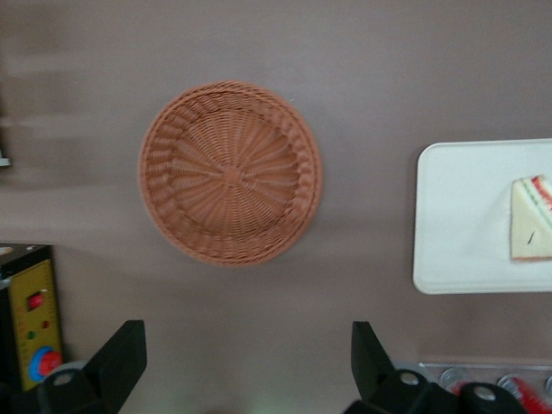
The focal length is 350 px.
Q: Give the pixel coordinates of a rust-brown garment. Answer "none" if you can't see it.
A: none
Q: Locate any tray with one point. Answer "none" if you can't see it.
A: column 455, row 218
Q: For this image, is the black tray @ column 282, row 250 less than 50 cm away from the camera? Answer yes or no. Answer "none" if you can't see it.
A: none
Q: How far away does the basket @ column 230, row 172 sit from the point where this was shot in cm? Reply in plain English. Answer "none" if you can't see it.
A: Relative to the camera, the basket @ column 230, row 172 sits at a depth of 59.6 cm.
Q: From the spot at pixel column 345, row 147, how far is the sandwich @ column 537, row 224 in cm? Reply in plain English. Answer "none" if you can't see it.
A: The direct distance between the spot at pixel column 345, row 147 and the sandwich @ column 537, row 224 works out to 35.7 cm.
